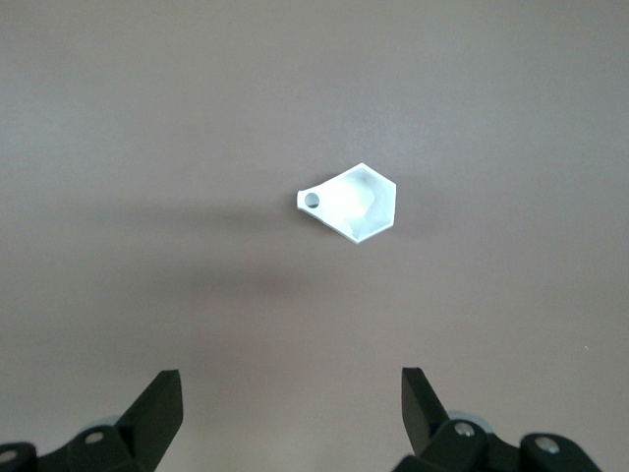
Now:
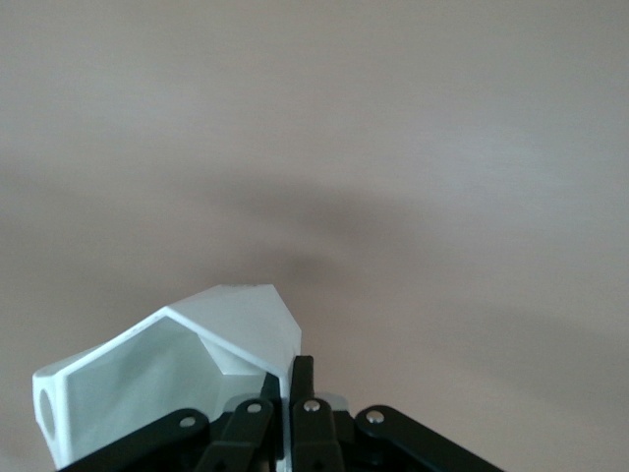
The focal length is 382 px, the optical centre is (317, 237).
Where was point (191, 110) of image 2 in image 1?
[88, 121]
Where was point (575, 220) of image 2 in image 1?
[380, 152]
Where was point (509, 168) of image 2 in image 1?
[332, 125]
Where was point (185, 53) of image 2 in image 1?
[73, 76]
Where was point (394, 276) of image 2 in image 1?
[274, 217]
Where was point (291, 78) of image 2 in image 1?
[165, 84]
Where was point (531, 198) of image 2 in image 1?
[350, 142]
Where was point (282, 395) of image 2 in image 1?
on the gripper
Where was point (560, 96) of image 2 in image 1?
[352, 72]
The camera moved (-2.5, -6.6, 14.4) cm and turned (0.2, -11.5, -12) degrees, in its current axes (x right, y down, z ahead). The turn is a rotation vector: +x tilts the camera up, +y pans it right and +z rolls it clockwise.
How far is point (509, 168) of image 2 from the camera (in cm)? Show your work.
Match in image 1: (332, 125)
Lens distortion: small
Without the rotation = (332, 125) rotated by (-0.2, 11.5, 12) degrees = (434, 137)
Parallax in x = 434 − 509 = -75 px
Pixels from centre = 434 − 317 = 117 px
Depth = (focal length × move right − pixels from centre × move ahead) / parallax = (382 × (-2.5) − 117 × 14.4) / (-75) = (-955 − 1684.8) / (-75) = -2639.8 / (-75) = 35.2 cm
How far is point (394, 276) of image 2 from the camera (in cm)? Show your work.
Match in image 1: (274, 217)
Lens distortion: small
Without the rotation = (274, 217) rotated by (-0.2, 11.5, 12) degrees = (355, 218)
Parallax in y = 218 − 276 = -58 px
Pixels from centre = 218 − 237 = -19 px
Depth = (focal length × move down − pixels from centre × move ahead) / parallax = (382 × (-6.6) − (-19) × 14.4) / (-58) = (-2521.2 − (-273.6)) / (-58) = -2247.6 / (-58) = 38.8 cm
